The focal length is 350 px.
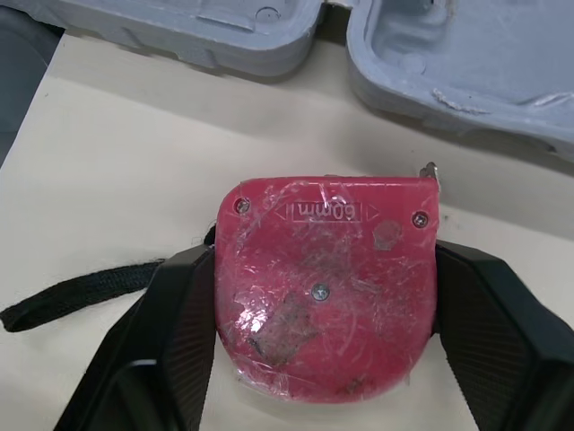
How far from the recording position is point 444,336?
8.9 centimetres

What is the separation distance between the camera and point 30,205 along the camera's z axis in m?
0.111

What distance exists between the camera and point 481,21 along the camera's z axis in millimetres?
105

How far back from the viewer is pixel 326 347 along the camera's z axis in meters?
0.085

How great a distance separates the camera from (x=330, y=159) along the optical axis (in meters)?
0.107

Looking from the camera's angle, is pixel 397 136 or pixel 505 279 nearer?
pixel 505 279

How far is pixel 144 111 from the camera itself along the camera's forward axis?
0.113 m

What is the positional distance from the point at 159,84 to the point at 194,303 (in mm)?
76

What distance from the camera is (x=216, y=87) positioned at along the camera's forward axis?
113 millimetres

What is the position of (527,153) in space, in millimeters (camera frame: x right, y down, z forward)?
(72, -18, 105)

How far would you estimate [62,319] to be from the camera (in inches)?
4.14

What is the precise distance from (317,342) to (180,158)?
6.8 centimetres

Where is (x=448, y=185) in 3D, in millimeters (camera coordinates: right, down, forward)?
(48, -9, 104)

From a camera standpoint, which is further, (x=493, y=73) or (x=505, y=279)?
(x=493, y=73)

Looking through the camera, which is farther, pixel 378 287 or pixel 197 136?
pixel 197 136

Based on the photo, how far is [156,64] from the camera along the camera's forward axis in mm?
115

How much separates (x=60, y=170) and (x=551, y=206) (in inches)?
5.96

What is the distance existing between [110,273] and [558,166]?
138mm

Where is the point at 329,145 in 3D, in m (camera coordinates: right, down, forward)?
(0.013, -0.022, 0.108)

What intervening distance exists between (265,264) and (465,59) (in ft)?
0.272

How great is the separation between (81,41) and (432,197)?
12.2 cm
